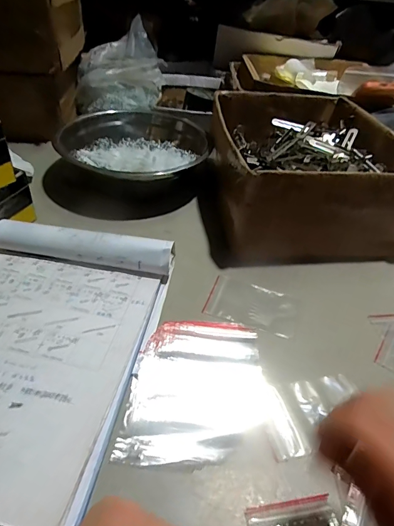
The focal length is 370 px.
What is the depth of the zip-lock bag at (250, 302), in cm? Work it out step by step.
Edge pixels: (209, 292), (297, 320)
Physical span ≈ 10.9 cm
Apparent span = √((297 - 209)² + (320 - 292)²) = 92 px
Depth = focal length · physical span / apparent span = 370 · 10.9 / 92 = 43.8 cm
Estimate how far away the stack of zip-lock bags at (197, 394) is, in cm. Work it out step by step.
Edge pixels: (127, 394), (266, 394)
Physical span ≈ 13.0 cm
Apparent span = 266 - 127 = 139 px
Depth = focal length · physical span / apparent span = 370 · 13.0 / 139 = 34.6 cm
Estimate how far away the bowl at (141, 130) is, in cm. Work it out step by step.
Edge pixels: (52, 146), (211, 146)
Physical span ≈ 26.4 cm
Apparent span = 211 - 52 = 159 px
Depth = focal length · physical span / apparent span = 370 · 26.4 / 159 = 61.4 cm
